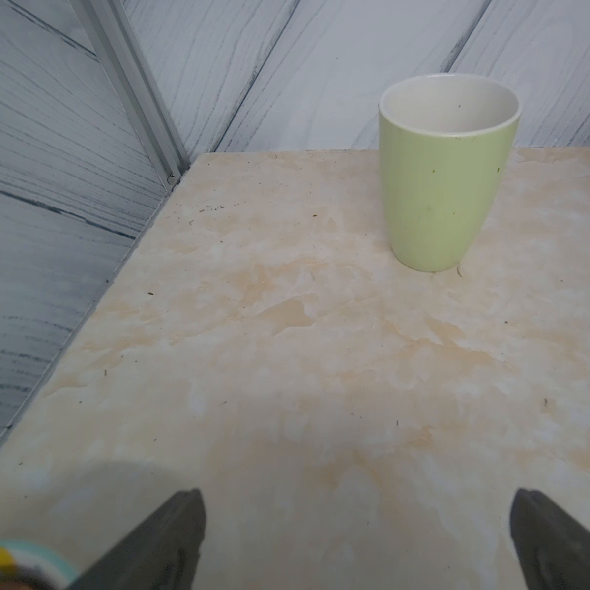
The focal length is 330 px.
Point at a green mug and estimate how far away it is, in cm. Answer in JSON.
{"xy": [449, 117], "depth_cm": 21.6}
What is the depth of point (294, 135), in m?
0.37
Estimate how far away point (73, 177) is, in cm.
29.0
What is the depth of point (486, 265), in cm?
24.7
